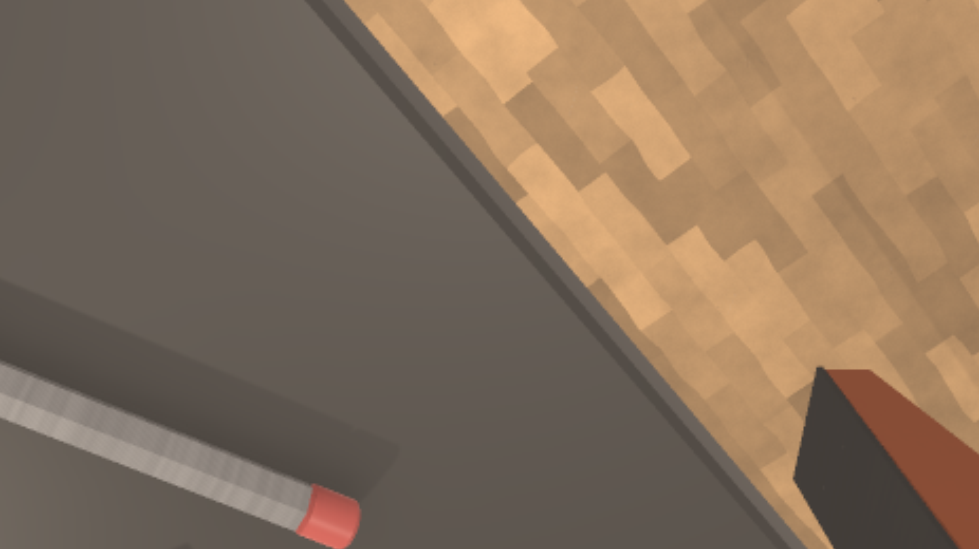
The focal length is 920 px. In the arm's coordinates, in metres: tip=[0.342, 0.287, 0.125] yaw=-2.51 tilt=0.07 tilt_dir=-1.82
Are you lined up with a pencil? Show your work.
Pencil: pixel (89, 423)
Where the gripper would land: (360, 237)
Gap right in the picture ≈ -0.050 m
Gap up in the picture ≈ -0.031 m
Picture right, in the arm's axes = (cos(yaw), sin(yaw)) = (cos(-2.51), sin(-2.51)) = (-0.807, -0.590)
Picture up, in the arm's axes = (-sin(yaw), cos(yaw)) = (0.590, -0.807)
Move = gap right × picture right + gap up × picture up = -0.050 × (-0.807, -0.590) + (-0.031) × (0.590, -0.807) = (0.022, 0.055) m
Target = tip + move = (0.342, 0.287) + (0.022, 0.055) = (0.364, 0.342) m
Length of the move = √(0.022² + 0.055²) = 0.059 m
Lined up (within 0.02 m)? 0.059 ≥ 0.02, so no
